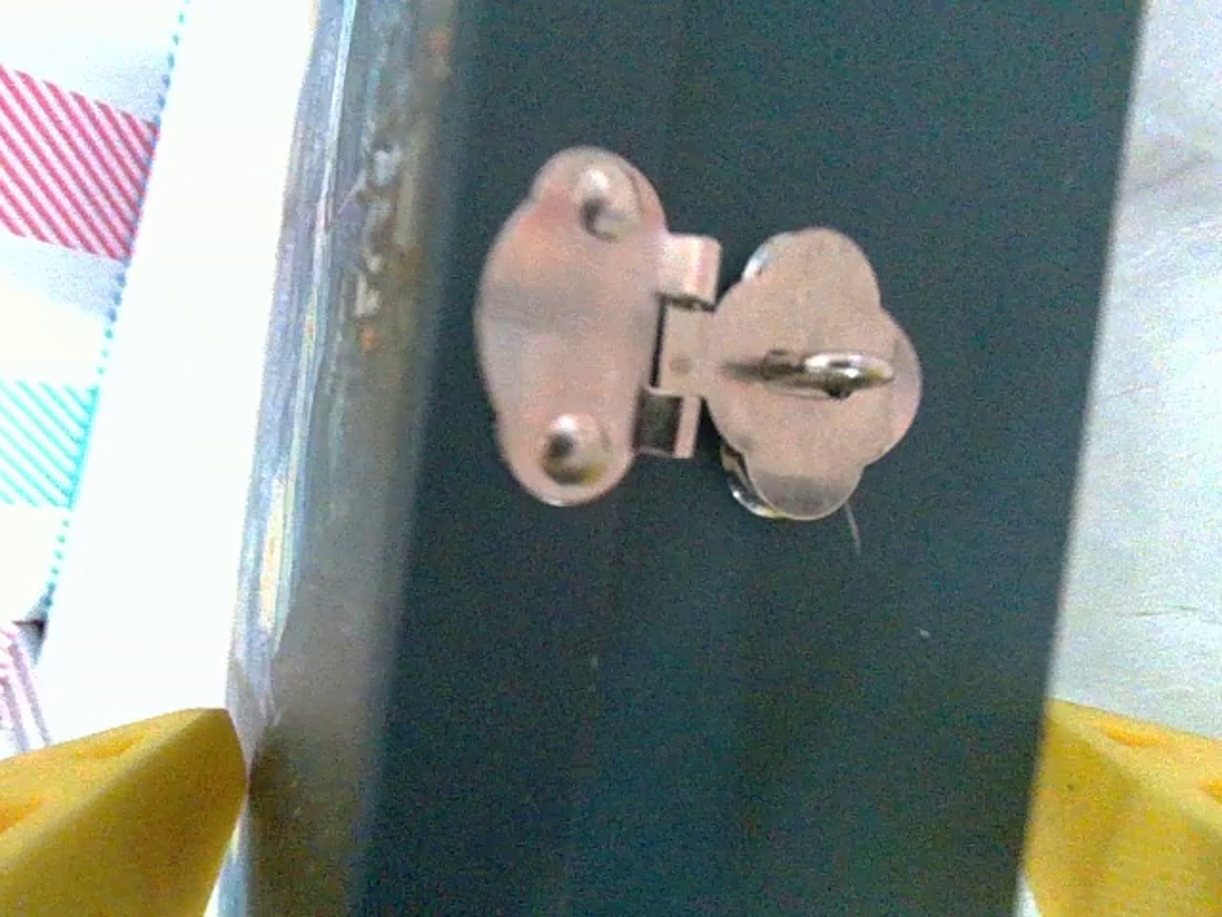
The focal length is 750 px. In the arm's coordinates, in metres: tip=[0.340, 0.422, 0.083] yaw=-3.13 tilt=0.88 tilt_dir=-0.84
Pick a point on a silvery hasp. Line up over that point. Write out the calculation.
Silvery hasp: at (697, 344)
Going straight down, the gripper lands at: (614, 744)
Offset right in the picture ~ 0.029 m
Offset up in the picture ~ 0.039 m
Picture right, in the arm's axes = (cos(yaw), sin(yaw)) = (cos(-3.13), sin(-3.13)) = (-1.000, -0.012)
Picture up, in the arm's axes = (-sin(yaw), cos(yaw)) = (0.012, -1.000)
Move = offset right * picture right + offset up * picture up = 0.029 * (-1.000, -0.012) + 0.039 * (0.012, -1.000) = (-0.029, -0.039) m
New position = tip + move = (0.340, 0.422) + (-0.029, -0.039) = (0.311, 0.383) m
Distance to move = sqrt((-0.029)**2 + (-0.039)**2) = 0.049 m
Lined up before the move (within 0.02 m)? 0.049 >= 0.02, so no
